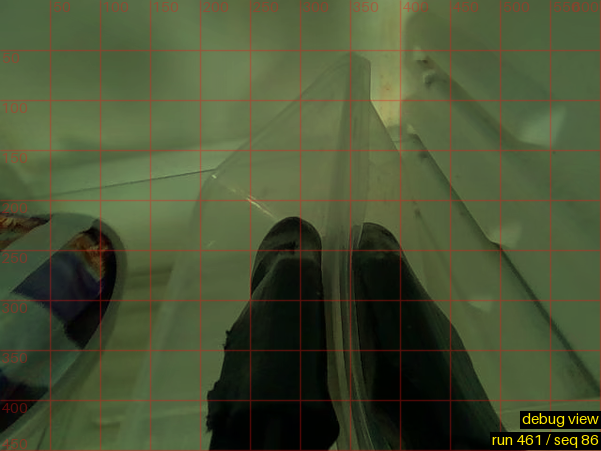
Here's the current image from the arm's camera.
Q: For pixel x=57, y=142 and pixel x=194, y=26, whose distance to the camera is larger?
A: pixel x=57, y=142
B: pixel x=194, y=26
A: A
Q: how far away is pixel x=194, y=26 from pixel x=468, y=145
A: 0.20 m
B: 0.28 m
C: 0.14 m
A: A
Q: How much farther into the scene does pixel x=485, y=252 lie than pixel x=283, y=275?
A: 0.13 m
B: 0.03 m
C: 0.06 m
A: A
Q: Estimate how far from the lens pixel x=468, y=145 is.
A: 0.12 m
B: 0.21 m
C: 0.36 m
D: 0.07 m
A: B
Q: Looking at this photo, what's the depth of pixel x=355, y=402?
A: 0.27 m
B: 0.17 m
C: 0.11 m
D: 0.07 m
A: D
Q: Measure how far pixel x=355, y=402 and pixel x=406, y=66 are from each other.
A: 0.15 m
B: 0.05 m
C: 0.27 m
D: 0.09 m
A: C
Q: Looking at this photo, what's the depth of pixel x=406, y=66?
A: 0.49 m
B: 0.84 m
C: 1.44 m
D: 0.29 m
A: D
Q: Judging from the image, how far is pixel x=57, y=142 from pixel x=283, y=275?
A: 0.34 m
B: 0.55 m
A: A
